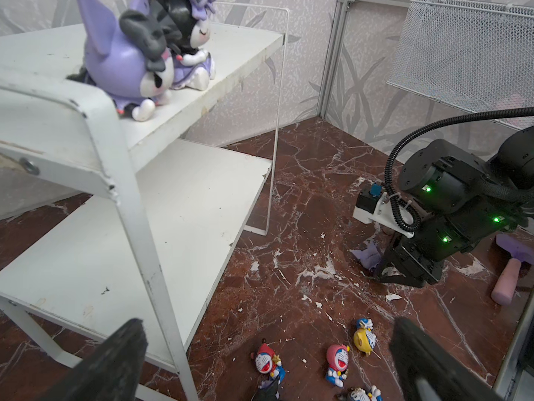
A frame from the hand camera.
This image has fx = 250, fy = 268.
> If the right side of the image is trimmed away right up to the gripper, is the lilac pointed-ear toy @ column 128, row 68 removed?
No
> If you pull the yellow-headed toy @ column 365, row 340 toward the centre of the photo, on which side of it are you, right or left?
Left
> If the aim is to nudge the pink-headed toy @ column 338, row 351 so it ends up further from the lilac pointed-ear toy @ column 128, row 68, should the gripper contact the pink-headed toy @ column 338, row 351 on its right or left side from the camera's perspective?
Left
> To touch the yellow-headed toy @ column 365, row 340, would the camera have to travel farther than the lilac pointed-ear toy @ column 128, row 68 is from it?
Yes
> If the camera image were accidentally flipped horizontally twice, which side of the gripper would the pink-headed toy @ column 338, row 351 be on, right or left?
Right
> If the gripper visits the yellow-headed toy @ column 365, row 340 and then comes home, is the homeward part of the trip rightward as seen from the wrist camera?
No
